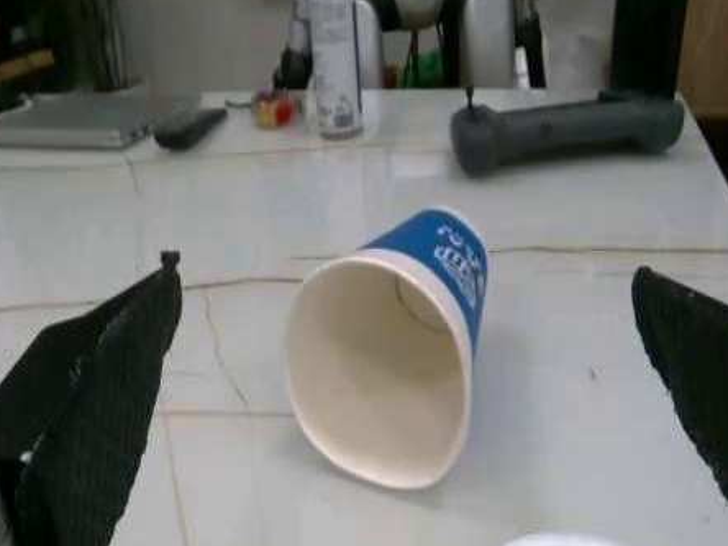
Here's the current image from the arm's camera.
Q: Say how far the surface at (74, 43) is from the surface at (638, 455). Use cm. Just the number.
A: 285.8
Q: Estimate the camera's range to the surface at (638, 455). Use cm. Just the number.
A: 25.4
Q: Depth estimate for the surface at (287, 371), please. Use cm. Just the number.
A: 25.3
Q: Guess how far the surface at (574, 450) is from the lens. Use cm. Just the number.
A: 25.9
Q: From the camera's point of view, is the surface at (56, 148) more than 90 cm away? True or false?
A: false
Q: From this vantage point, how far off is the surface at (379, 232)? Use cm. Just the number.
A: 45.3
